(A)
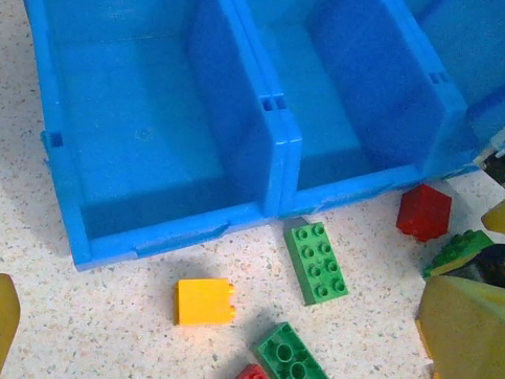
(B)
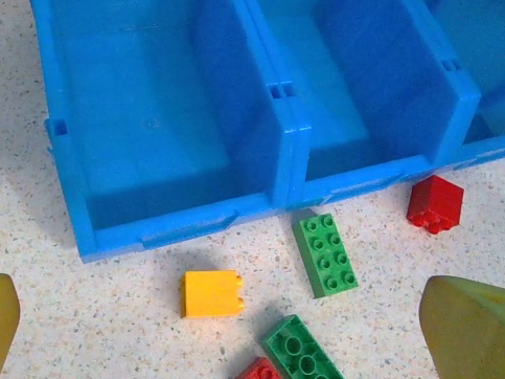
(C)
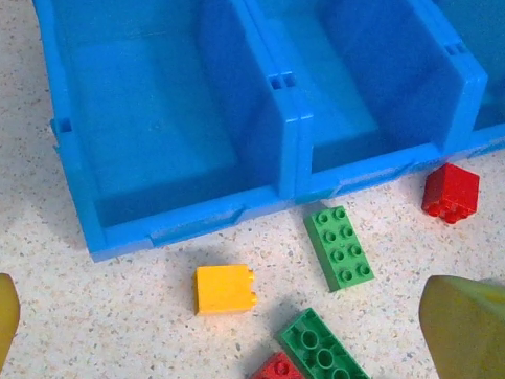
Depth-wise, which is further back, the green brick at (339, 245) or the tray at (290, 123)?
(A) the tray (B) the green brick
B
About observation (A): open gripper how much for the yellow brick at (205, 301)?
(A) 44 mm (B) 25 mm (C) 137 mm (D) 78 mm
A
